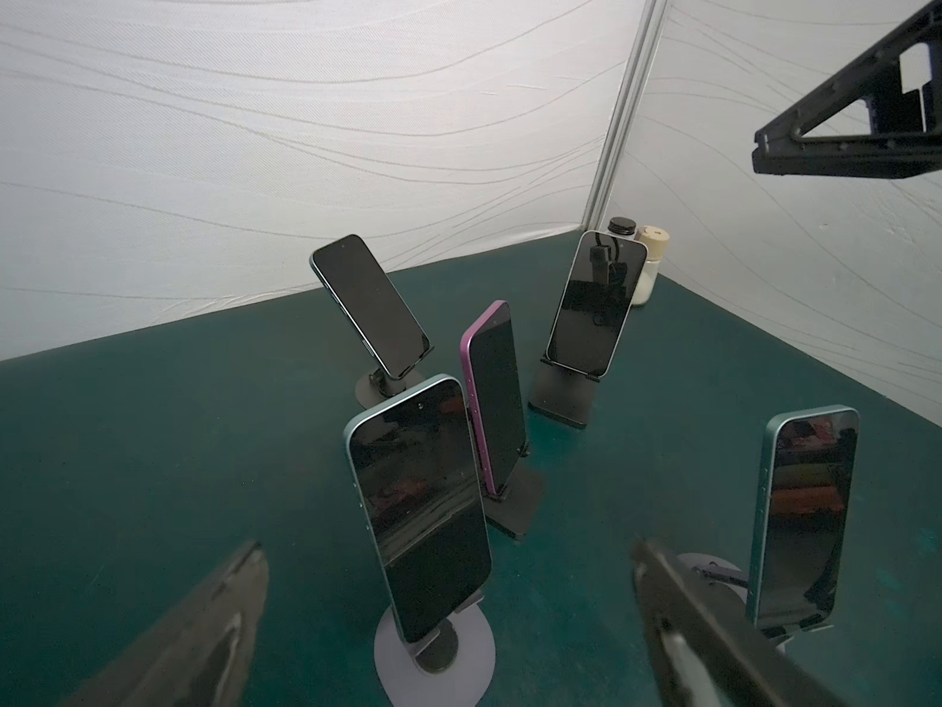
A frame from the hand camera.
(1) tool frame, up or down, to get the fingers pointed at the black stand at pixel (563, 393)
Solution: You'd move down.
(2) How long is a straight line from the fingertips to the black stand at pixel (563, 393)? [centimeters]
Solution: Something like 41.8cm.
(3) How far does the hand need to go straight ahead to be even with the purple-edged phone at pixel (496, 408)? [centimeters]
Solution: 21.2cm.
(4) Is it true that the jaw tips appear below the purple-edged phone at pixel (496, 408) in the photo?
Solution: Yes.
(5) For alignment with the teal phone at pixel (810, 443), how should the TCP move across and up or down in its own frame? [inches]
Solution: Shift 8.9in right and 3.0in down.
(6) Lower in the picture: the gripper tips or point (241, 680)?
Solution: Point (241, 680) is lower in the picture.
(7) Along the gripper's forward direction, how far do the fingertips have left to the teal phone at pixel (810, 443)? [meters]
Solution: 0.126m along the approach axis.
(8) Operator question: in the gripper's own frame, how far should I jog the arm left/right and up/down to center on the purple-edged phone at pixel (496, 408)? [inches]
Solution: Move 1.7in right and 4.4in down.
